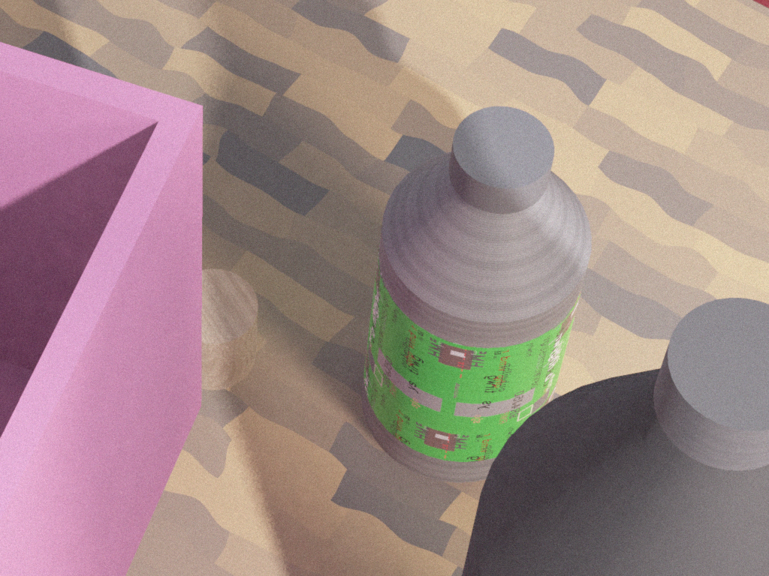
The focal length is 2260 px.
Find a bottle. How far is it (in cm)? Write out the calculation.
Location: (472, 297)
Opposite edges: (376, 269), (573, 318)
Size in the image = √((573 − 376)² + (318 − 269)²) = 203 px
Physical size ≈ 6.4 cm
Depth = focal length × physical size ÷ size in the image = 2260 × 6.4 ÷ 203 = 71.3 cm
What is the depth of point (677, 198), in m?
0.84
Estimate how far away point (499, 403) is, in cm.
72.7
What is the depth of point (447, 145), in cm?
84.7
